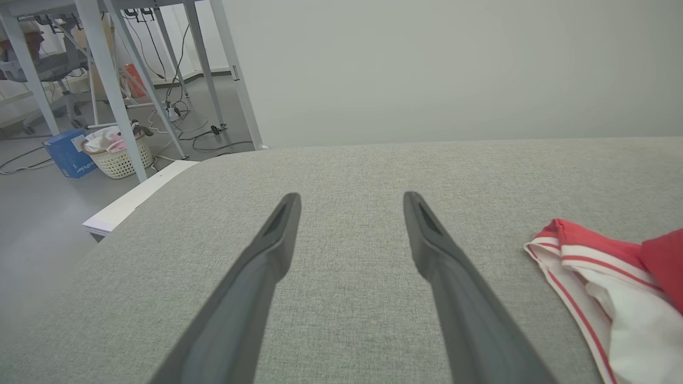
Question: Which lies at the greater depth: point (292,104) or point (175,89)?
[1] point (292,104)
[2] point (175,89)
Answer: 2

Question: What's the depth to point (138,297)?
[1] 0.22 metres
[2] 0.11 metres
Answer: 1

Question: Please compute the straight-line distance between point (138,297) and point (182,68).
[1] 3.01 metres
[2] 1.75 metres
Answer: 1

